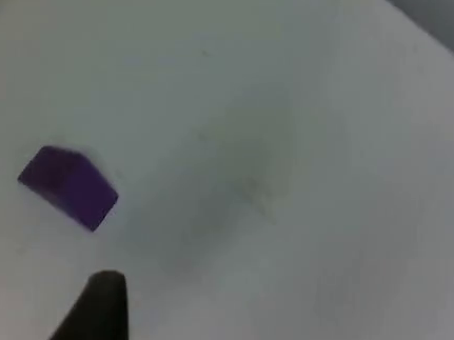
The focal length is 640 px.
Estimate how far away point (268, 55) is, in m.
0.46
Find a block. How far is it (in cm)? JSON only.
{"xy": [68, 186], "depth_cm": 37.1}
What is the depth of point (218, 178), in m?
0.42
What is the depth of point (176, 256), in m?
0.39
